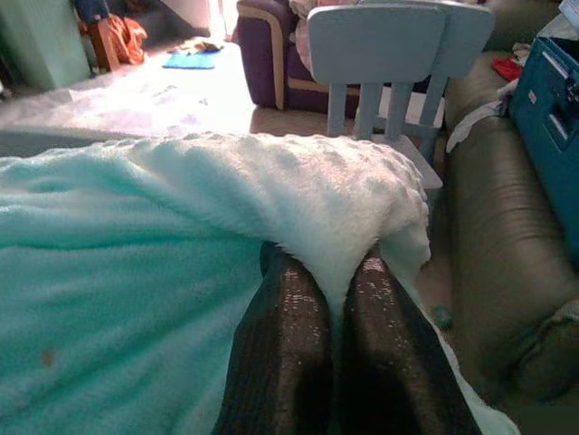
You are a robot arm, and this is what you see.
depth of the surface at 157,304 Around 97 millimetres
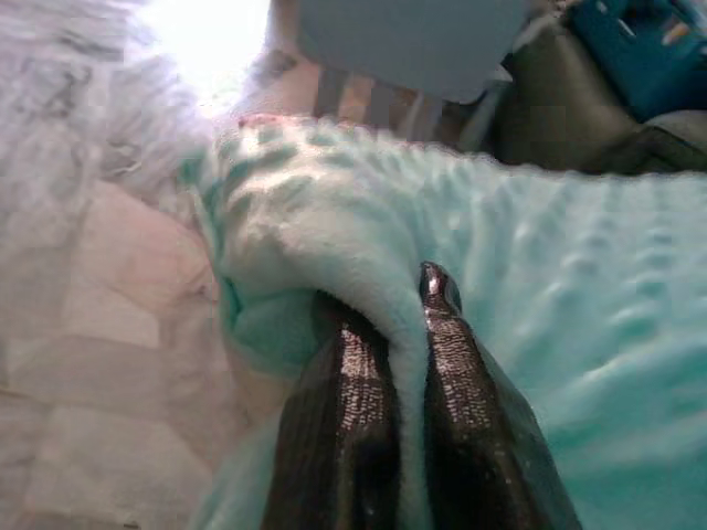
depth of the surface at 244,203 Around 117 millimetres
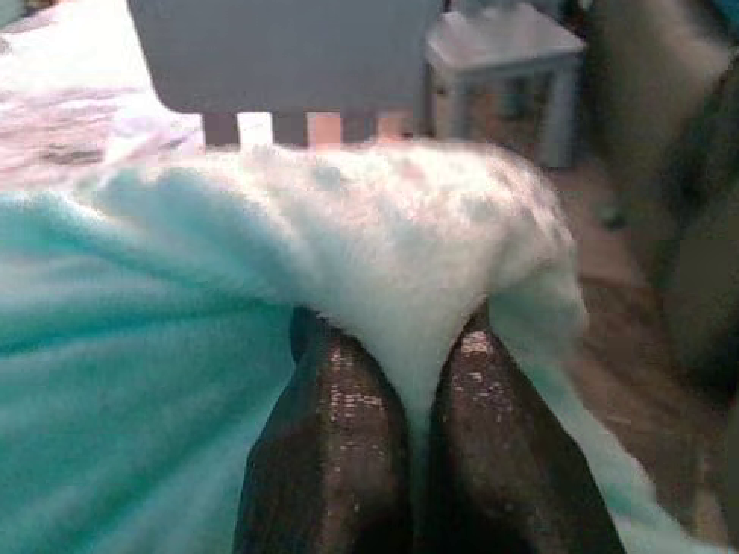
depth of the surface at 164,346 Around 98 millimetres
